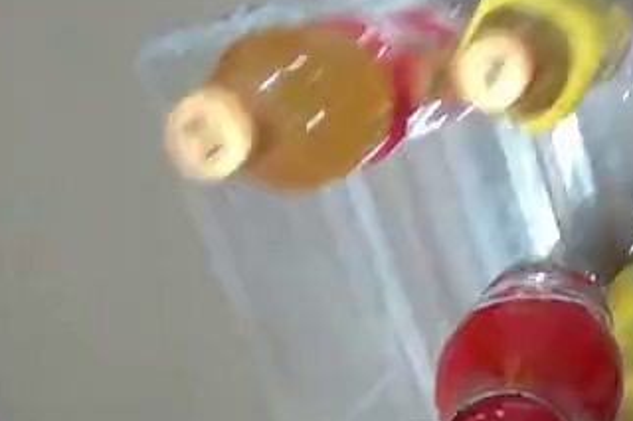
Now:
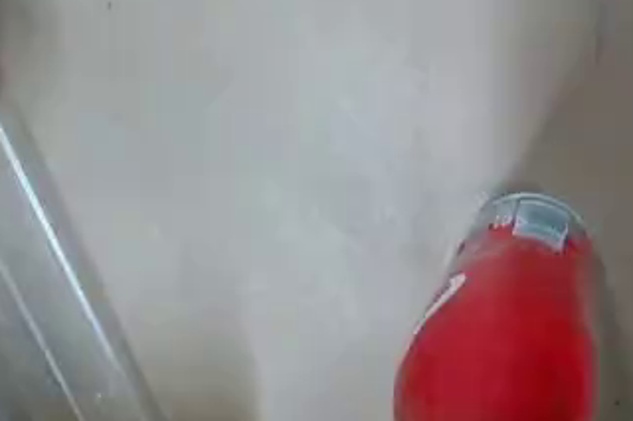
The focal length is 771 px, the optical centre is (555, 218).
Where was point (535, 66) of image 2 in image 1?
out of view
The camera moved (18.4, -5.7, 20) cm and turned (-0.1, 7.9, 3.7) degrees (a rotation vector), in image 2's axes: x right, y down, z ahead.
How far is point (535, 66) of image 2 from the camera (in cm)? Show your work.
Same point in image 1: out of view, so can't triangulate
Estimated depth ≈ 28.2 cm
